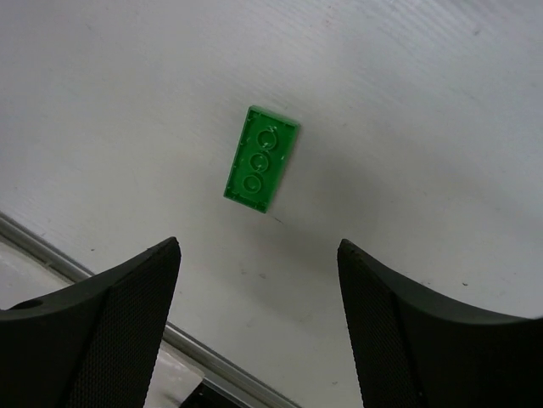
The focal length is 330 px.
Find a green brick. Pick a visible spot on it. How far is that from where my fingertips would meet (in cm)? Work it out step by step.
Where the fingertips would meet: pixel (257, 246), depth ≈ 14.9 cm
Green brick: pixel (268, 135), depth ≈ 21.0 cm
Ahead = object depth − fingertip depth = 21.0 − 14.9 = 6.1 cm
Right of the fingertips ≈ 0.4 cm
Down from the fingertips ≈ -6.3 cm
Distance = √(ahead² + right² + down²) = √(6.1² + 0.4² + (-6.3)²) = 8.8 cm
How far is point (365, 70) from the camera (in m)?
0.19
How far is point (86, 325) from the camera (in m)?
0.07
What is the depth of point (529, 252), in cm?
20.8
